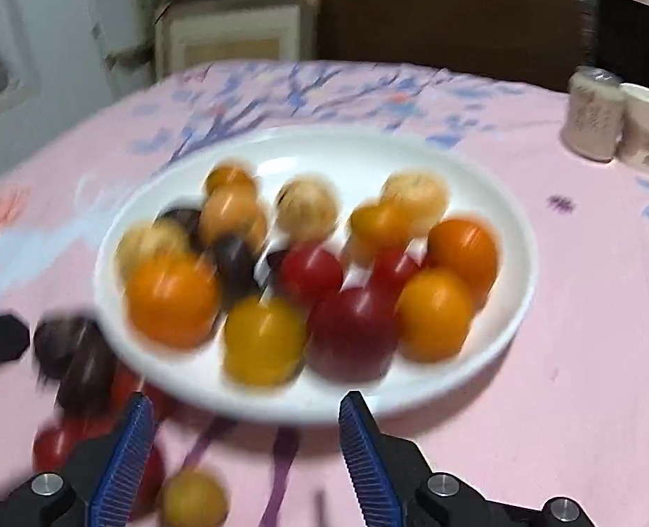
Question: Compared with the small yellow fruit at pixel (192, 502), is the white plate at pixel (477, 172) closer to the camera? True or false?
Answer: false

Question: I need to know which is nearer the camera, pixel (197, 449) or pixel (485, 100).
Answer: pixel (197, 449)

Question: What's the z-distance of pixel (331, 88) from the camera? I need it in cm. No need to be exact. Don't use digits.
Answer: fifty-five centimetres

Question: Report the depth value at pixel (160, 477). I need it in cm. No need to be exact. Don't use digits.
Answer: fifteen centimetres

